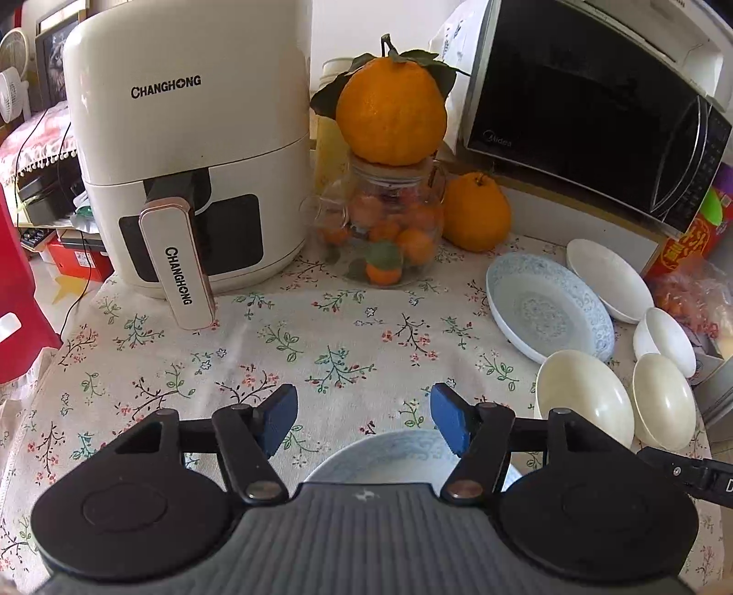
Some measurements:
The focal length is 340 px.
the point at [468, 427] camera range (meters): 0.099
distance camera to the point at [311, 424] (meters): 0.245
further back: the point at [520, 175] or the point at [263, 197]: point at [520, 175]
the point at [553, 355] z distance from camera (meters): 0.262
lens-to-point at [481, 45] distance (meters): 0.287
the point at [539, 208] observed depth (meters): 0.465
